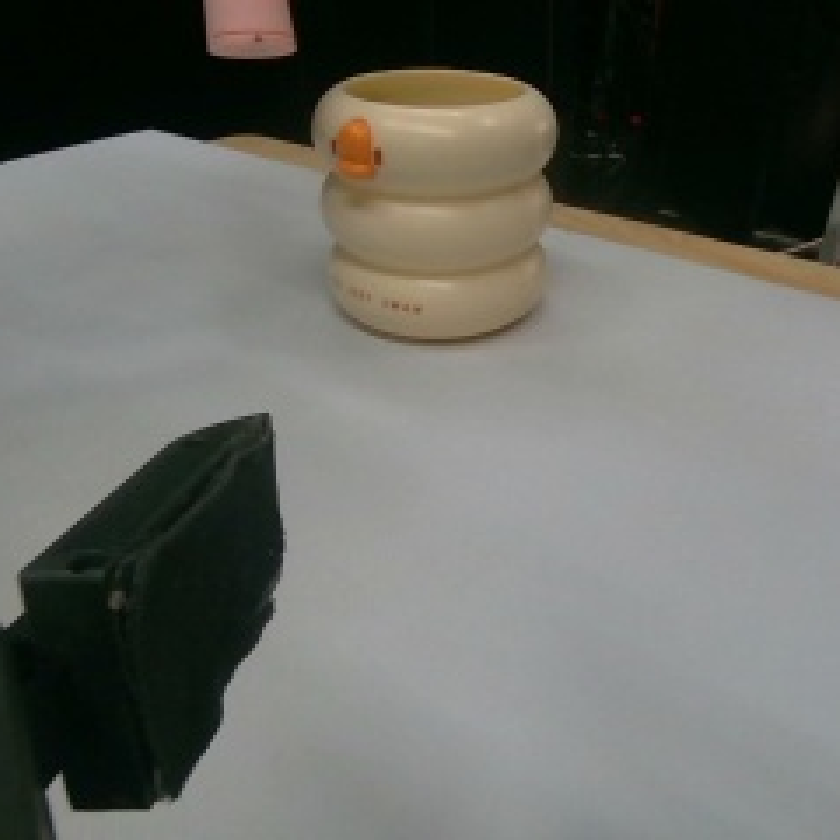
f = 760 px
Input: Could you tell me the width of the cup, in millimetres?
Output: approximately 97 mm
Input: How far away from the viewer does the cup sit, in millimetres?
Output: approximately 302 mm
